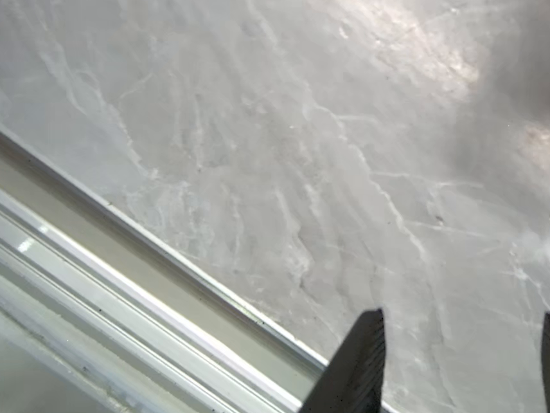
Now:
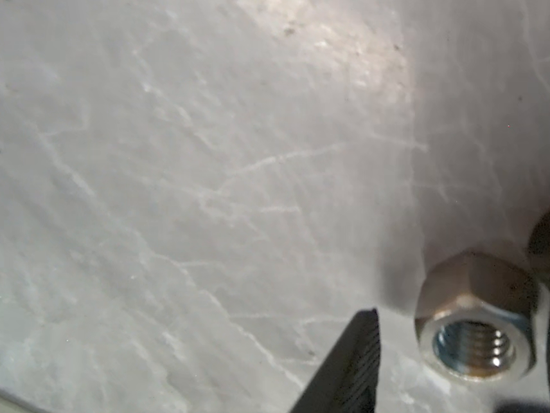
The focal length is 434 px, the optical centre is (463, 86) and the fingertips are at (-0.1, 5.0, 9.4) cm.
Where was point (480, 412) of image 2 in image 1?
out of view
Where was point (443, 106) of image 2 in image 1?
out of view
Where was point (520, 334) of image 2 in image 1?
out of view
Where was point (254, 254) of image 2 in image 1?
[409, 111]
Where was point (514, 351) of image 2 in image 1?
out of view
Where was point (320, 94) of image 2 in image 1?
out of view
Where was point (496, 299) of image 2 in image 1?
out of view
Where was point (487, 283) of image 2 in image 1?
out of view
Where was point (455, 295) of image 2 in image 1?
out of view
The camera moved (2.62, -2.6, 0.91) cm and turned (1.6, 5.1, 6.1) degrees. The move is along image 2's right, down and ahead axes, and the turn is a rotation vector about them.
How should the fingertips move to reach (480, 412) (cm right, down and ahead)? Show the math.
Match in image 1: out of view, so can't triangulate
Estimated depth ≈ 11.6 cm
Right of the camera ≈ 0.5 cm
Down from the camera ≈ 8.2 cm
Offset = (right, down, depth) - fingertips = (0.5, 8.2, 11.6) - (-0.1, 5.0, 9.4) = (0.6, 3.2, 2.2) cm
Between the fingers? no
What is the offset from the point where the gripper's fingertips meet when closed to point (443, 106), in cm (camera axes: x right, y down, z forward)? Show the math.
Match in image 1: out of view, so can't triangulate
Estimated depth ≈ 7.9 cm
Right of the camera = (x - centre x) · depth / focal length = (443 - 463) · 7.9 / 434 = -0.4 cm
Down from the camera = (y - centre y) · depth / focal length = (106 - 86) · 7.9 / 434 = 0.4 cm
Offset = (right, down, depth) - fingertips = (-0.4, 0.4, 7.9) - (-0.1, 5.0, 9.4) = (-0.3, -4.6, -1.5) cm
Between the fingers? no
